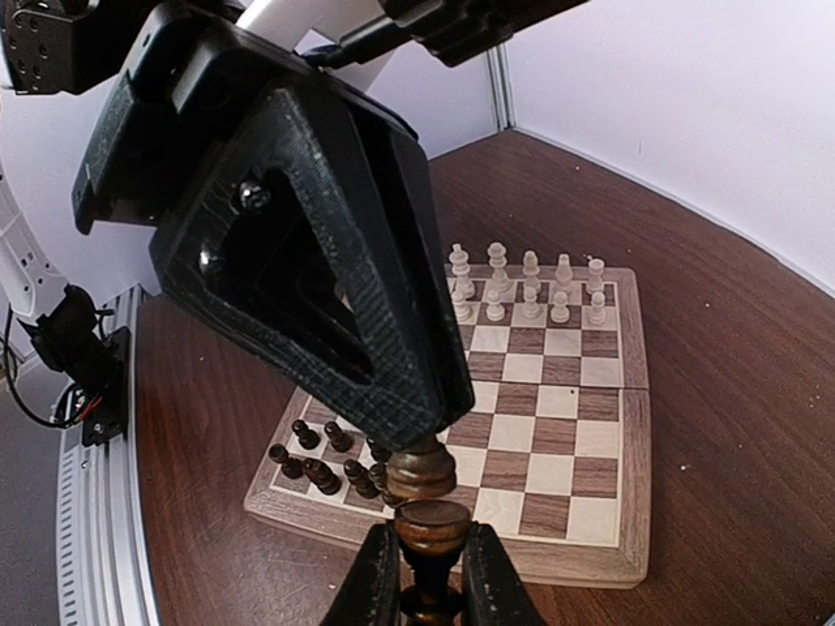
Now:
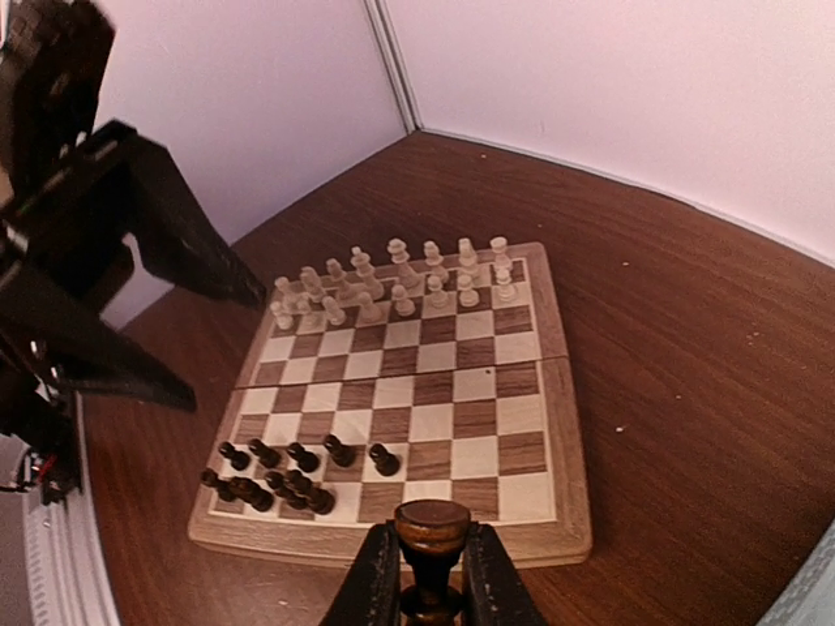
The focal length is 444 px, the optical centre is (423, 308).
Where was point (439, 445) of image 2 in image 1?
[517, 456]
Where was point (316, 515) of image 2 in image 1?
[385, 507]
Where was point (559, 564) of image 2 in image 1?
[610, 587]
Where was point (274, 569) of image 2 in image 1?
[328, 552]
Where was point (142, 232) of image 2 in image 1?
moved
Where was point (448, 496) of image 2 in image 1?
[520, 508]
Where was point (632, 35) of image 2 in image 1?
[746, 79]
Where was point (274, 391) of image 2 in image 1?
hidden
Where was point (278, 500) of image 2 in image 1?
[347, 485]
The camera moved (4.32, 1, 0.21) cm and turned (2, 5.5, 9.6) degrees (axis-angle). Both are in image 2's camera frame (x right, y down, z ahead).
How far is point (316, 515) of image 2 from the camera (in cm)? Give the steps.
Match in image 1: (385, 507)
Lens distortion: too large to triangulate
Estimated depth ≈ 27.2 cm
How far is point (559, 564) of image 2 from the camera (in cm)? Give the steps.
Match in image 1: (610, 587)
Lens distortion: too large to triangulate
Estimated depth ≈ 22.8 cm
